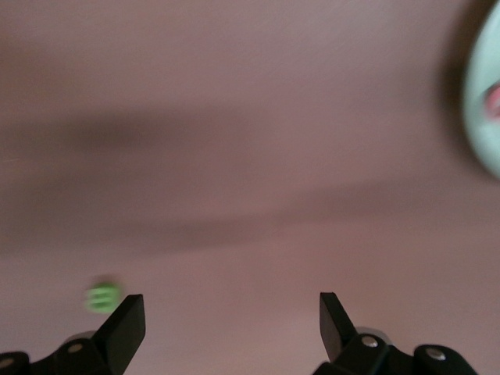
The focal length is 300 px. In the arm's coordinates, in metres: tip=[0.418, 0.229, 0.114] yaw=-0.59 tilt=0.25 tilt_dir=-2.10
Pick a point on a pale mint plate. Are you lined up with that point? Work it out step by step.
Pale mint plate: pixel (483, 70)
Going straight down, the gripper lands at: (236, 207)
Gap right in the picture ≈ 0.191 m
Gap up in the picture ≈ 0.116 m
Picture right, in the arm's axes = (cos(yaw), sin(yaw)) = (cos(-0.59), sin(-0.59)) = (0.831, -0.556)
Picture up, in the arm's axes = (-sin(yaw), cos(yaw)) = (0.556, 0.831)
Move = gap right × picture right + gap up × picture up = 0.191 × (0.831, -0.556) + 0.116 × (0.556, 0.831) = (0.223, -0.010) m
New position = tip + move = (0.418, 0.229) + (0.223, -0.010) = (0.641, 0.219) m
Distance to move = √(0.223² + (-0.010)²) = 0.223 m
Lined up (within 0.02 m)? 0.223 ≥ 0.02, so no
